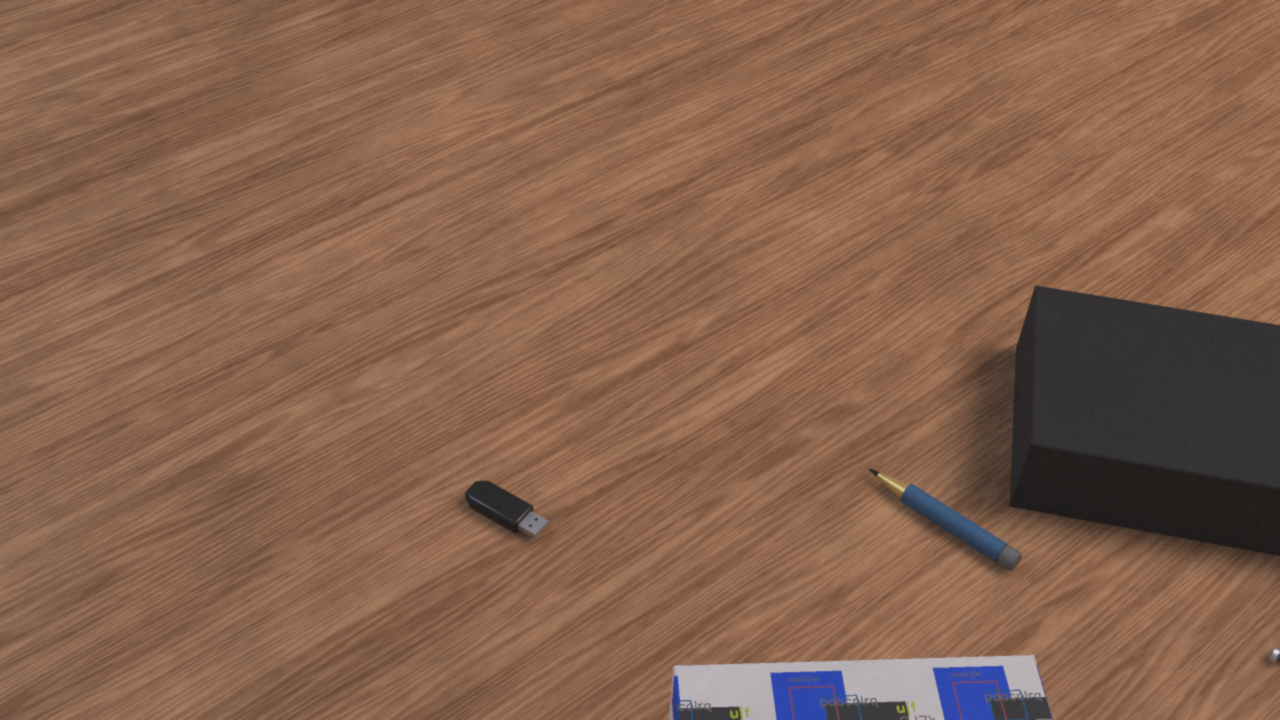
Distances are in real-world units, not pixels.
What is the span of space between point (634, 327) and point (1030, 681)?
1.144ft

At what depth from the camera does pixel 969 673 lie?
2.128 ft

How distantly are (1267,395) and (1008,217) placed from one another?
245mm

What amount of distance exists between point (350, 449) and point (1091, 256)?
51.0 centimetres

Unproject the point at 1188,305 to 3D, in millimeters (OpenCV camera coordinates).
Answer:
(361, -36, 919)

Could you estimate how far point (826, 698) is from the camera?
63.7 cm

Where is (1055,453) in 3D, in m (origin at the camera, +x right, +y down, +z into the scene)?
(0.225, 0.051, 0.757)

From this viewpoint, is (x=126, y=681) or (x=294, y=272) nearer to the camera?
(x=126, y=681)

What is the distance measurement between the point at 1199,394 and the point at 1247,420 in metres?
0.029

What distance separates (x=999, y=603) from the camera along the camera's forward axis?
0.747 m

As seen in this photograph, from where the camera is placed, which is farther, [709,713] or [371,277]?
[371,277]

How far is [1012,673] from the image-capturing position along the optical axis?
0.649m

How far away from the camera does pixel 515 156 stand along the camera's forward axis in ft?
3.320

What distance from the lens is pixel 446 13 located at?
1.145 metres

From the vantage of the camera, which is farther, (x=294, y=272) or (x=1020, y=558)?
(x=294, y=272)

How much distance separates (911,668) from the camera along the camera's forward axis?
2.131ft

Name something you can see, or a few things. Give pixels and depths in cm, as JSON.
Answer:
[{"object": "plug", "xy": [504, 508], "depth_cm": 77.0}]

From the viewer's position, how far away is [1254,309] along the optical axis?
0.918 meters
